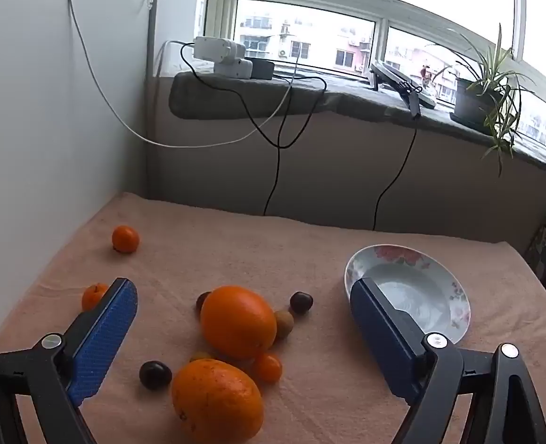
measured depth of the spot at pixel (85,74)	279 mm.
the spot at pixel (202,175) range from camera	573 mm.
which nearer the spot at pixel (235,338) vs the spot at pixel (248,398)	The spot at pixel (248,398).
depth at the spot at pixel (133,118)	458 mm.
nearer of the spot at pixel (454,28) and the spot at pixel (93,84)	The spot at pixel (93,84).
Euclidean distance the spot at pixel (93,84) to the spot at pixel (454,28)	1518 mm.
